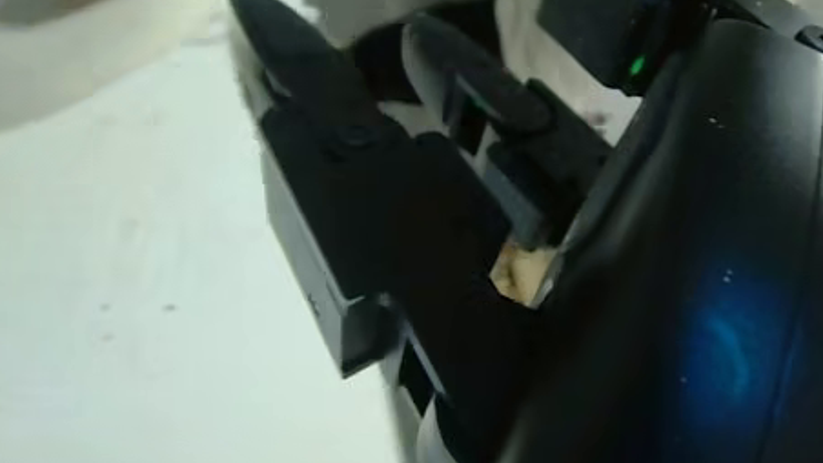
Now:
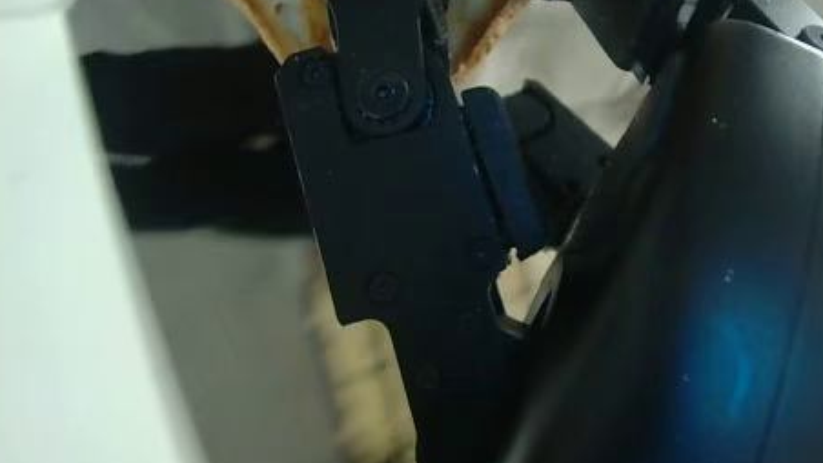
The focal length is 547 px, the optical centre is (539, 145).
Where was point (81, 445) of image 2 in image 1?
[333, 377]
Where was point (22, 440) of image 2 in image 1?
[296, 367]
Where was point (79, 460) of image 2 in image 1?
[332, 389]
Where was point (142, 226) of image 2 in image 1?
hidden
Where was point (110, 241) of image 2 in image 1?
hidden
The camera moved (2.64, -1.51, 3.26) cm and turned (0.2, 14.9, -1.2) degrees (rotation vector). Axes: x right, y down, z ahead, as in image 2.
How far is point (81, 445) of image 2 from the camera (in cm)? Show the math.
Same point in image 1: (333, 377)
Lens distortion: too large to triangulate
Depth by eye ≈ 38.0 cm
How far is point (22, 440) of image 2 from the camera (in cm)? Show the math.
Same point in image 1: (296, 367)
Lens distortion: too large to triangulate
Depth by eye ≈ 33.1 cm
